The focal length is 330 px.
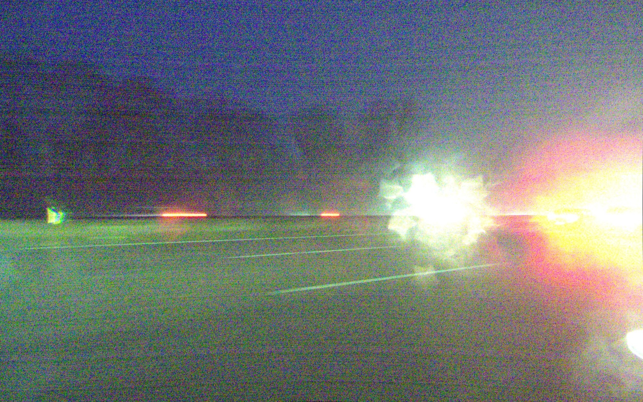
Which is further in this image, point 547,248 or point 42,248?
point 547,248

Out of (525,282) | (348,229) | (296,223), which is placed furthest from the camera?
(348,229)

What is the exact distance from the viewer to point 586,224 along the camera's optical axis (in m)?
16.9

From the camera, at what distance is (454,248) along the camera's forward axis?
434 inches

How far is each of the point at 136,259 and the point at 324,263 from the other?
4.55 meters

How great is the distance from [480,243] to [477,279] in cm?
661

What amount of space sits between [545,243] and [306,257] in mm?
9951

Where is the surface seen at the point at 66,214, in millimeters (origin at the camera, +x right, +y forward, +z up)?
(-10292, 13196, -421)

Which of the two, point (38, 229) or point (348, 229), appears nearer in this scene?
point (38, 229)

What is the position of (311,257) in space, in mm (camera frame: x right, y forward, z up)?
(-334, 8809, -1385)

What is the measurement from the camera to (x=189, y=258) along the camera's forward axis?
27.1 feet

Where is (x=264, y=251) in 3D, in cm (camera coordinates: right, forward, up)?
(-172, 949, -133)

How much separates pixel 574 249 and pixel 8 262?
15966mm

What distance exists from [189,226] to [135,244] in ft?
8.10

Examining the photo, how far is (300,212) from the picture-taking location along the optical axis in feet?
61.2

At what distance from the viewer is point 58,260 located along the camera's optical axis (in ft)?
25.3

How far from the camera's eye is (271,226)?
1457 cm

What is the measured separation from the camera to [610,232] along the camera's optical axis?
16.2 meters

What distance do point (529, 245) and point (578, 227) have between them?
7.74 metres

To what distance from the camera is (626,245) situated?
511 inches

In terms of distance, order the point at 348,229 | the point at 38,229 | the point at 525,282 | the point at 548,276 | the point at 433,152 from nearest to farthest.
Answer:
the point at 525,282
the point at 548,276
the point at 38,229
the point at 348,229
the point at 433,152

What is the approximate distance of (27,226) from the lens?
1040 centimetres

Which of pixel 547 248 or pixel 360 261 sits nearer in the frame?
pixel 360 261
